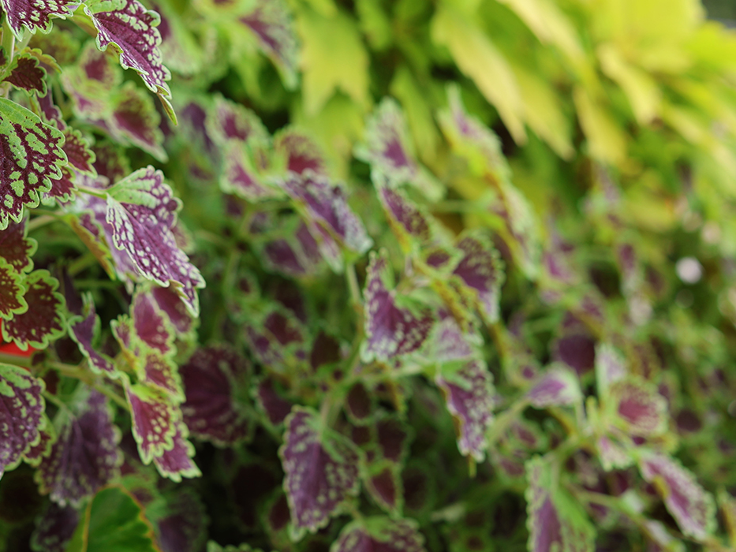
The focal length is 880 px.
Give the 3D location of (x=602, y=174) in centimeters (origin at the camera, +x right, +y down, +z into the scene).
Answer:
(22, -10, 84)

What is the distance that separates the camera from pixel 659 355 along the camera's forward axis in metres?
0.87

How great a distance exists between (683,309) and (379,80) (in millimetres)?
405

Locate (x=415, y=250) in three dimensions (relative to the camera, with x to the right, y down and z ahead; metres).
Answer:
(0.03, -0.01, 0.51)

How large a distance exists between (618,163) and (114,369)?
2.28 feet

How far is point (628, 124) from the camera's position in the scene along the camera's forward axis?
97 centimetres

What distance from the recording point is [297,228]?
59cm

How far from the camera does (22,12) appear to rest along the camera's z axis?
11.5 inches

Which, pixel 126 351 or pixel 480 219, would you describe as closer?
pixel 126 351

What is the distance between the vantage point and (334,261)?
0.54 m

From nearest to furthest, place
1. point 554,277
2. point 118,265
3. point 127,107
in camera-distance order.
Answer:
point 118,265
point 127,107
point 554,277

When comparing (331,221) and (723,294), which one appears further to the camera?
(723,294)

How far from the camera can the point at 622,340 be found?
2.59ft

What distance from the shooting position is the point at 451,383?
50cm

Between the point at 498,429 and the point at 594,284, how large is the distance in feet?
1.15

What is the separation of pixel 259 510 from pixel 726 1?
7.99m

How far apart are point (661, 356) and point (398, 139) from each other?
0.41m

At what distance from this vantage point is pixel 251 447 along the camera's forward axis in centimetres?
63

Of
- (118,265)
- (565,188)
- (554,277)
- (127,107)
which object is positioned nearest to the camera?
(118,265)

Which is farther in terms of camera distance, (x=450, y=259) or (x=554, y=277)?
(x=554, y=277)

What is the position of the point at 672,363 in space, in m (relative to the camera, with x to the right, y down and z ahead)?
(0.29, 0.08, 0.88)

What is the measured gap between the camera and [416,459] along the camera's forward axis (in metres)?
0.64

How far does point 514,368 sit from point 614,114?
0.40m
